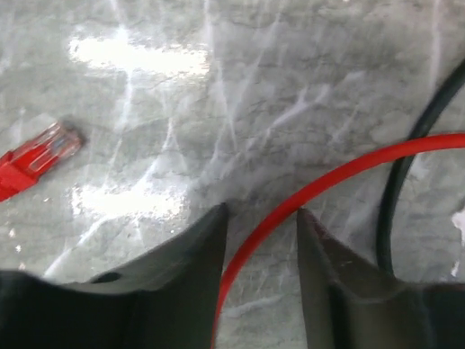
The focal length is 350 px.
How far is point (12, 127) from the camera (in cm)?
13.7
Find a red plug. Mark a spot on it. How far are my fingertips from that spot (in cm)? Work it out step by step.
Where the fingertips would meet: at (261, 214), depth ≈ 14.9 cm
Red plug: at (18, 170), depth ≈ 13.0 cm
Ahead = object depth - fingertip depth = 13.0 - 14.9 = -1.9 cm
Right of the fingertips ≈ -9.0 cm
Down from the fingertips ≈ -1.8 cm
Distance = √(ahead² + right² + down²) = √((-1.9)² + (-9.0)² + (-1.8)²) = 9.4 cm
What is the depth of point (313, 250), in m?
0.10
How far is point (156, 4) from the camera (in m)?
0.13
